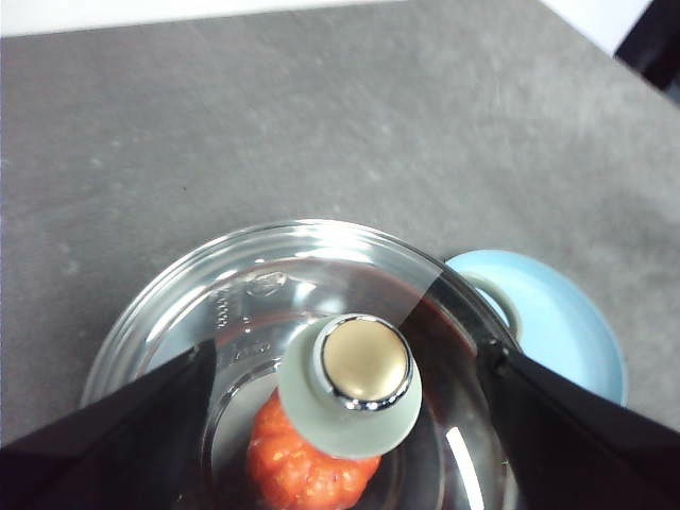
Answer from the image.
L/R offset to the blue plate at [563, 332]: right by 217 millimetres
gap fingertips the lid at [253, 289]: 194 millimetres
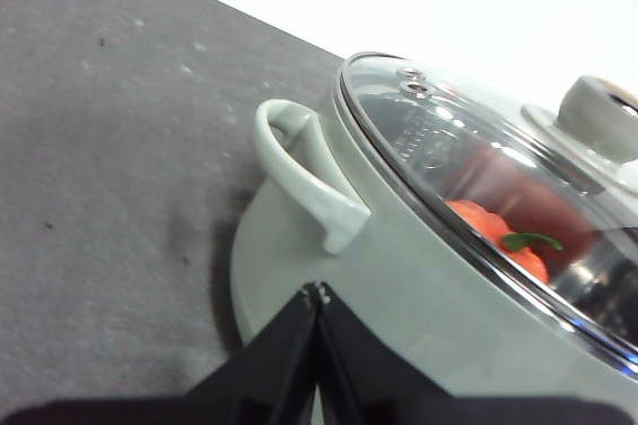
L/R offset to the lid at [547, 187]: right by 147 millimetres
